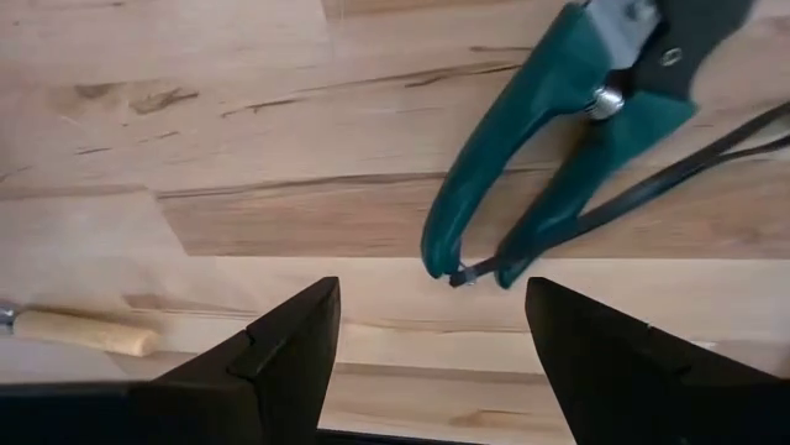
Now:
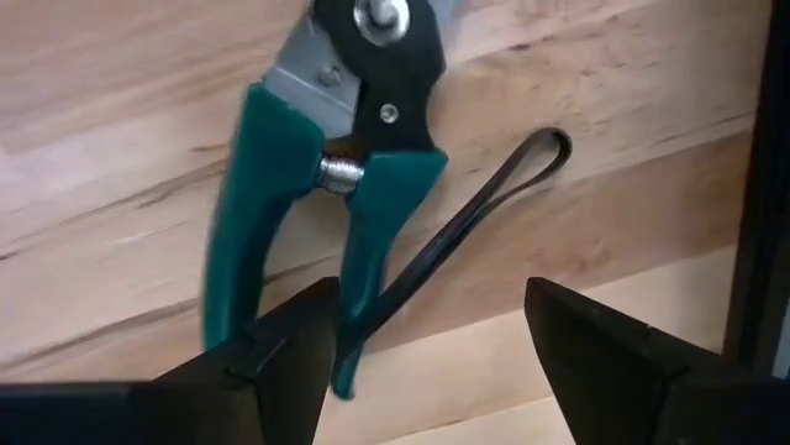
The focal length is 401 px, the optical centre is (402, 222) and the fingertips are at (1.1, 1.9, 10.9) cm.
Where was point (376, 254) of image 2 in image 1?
[596, 177]
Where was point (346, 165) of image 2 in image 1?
[612, 95]
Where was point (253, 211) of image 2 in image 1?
[536, 116]
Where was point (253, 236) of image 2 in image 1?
[524, 136]
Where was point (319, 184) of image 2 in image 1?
[586, 107]
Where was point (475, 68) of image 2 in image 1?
[761, 30]
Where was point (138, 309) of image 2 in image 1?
[363, 171]
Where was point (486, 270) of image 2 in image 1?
[663, 217]
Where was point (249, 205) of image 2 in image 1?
[535, 110]
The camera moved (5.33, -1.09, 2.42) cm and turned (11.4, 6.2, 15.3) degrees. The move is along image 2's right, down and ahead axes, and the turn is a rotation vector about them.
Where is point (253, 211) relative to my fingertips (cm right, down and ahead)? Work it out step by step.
Match in image 1: (536, 116)
Lens distortion: small
With the camera's turn undone = (536, 116) rotated by (-11.4, -6.2, -15.3) degrees = (465, 175)
Shift in x = 465 - 253 = 212 px
Pixels from centre = 465 - 402 = 63 px
Depth = (focal length * move right - pixels from centre * move ahead) / shift = (401 * 5.33 - 63 * 2.42) / 212 = (2137.33 - 152.46) / 212 = 1984.87 / 212 = 9.4 cm
Right of the camera = (x - centre x) * depth / focal length = (253 - 402) * 9.4 / 401 = -3.5 cm
Down from the camera = (y - centre y) * depth / focal length = (211 - 222) * 9.4 / 401 = -0.3 cm
Offset = (right, down, depth) - fingertips = (-3.5, -0.3, 9.4) - (1.1, 1.9, 10.9) = (-4.6, -2.2, -1.5) cm
Between the fingers? no
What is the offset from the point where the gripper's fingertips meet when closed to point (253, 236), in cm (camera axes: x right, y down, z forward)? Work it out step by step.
Match in image 1: (524, 136)
Lens distortion: small
With the camera's turn undone = (524, 136) rotated by (-11.4, -6.2, -15.3) degrees = (460, 195)
Shift in x = 460 - 253 = 207 px
Pixels from centre = 460 - 402 = 58 px
Depth = (focal length * move right - pixels from centre * move ahead) / shift = (401 * 5.33 - 58 * 2.42) / 207 = (2137.33 - 140.36) / 207 = 1996.97 / 207 = 9.6 cm
Right of the camera = (x - centre x) * depth / focal length = (253 - 402) * 9.6 / 401 = -3.6 cm
Down from the camera = (y - centre y) * depth / focal length = (236 - 222) * 9.6 / 401 = 0.3 cm
Offset = (right, down, depth) - fingertips = (-3.6, 0.3, 9.6) - (1.1, 1.9, 10.9) = (-4.7, -1.6, -1.3) cm
Between the fingers? no
